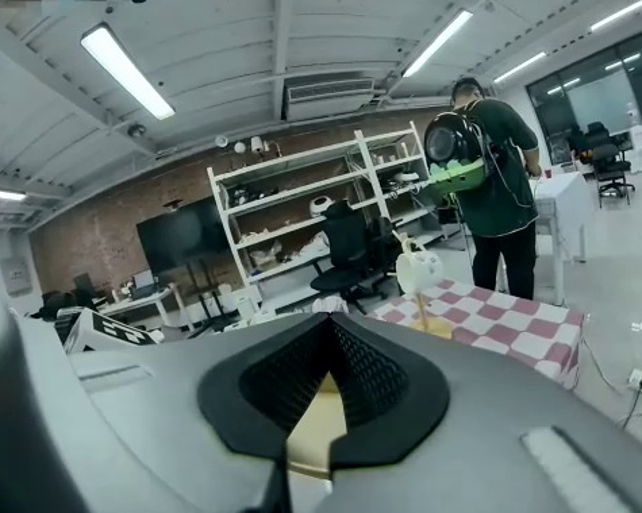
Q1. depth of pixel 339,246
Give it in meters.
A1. 2.191 meters

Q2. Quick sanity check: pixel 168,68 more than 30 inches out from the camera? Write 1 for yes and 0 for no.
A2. 1

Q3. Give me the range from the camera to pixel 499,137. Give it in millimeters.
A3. 661 millimeters

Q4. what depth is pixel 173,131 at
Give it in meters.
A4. 2.236 meters

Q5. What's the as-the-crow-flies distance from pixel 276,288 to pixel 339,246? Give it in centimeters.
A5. 133.4 centimeters

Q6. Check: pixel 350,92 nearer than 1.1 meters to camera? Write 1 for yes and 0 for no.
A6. 0

